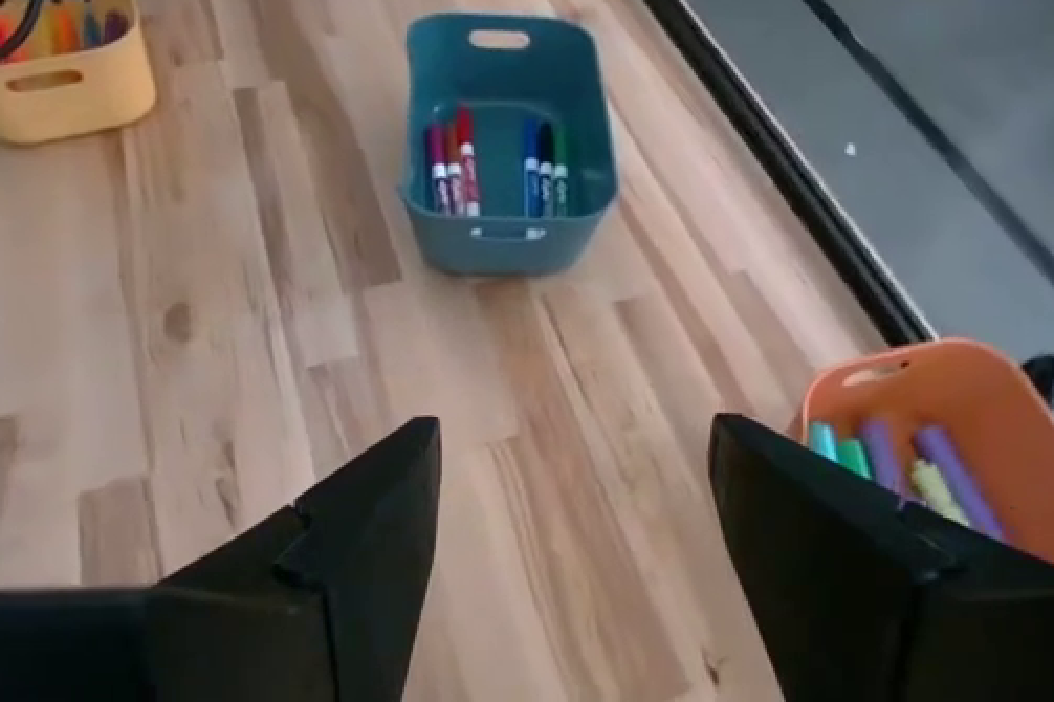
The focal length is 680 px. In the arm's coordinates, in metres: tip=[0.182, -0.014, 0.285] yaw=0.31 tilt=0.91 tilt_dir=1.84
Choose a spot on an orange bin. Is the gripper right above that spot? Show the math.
Orange bin: pixel (975, 464)
Spot straight below the gripper: (511, 649)
Offset right in the picture ~ 0.292 m
Offset up in the picture ~ 0.104 m
Picture right, in the arm's axes = (cos(yaw), sin(yaw)) = (cos(0.31), sin(0.31)) = (0.952, 0.305)
Picture up, in the arm's axes = (-sin(yaw), cos(yaw)) = (-0.305, 0.952)
Move = offset right * picture right + offset up * picture up = 0.292 * (0.952, 0.305) + 0.104 * (-0.305, 0.952) = (0.246, 0.188) m
Goal = tip + move = (0.182, -0.014) + (0.246, 0.188) = (0.428, 0.174) m
Distance to move = sqrt(0.246**2 + 0.188**2) = 0.310 m
Lined up (within 0.02 m)? 0.310 >= 0.02, so no
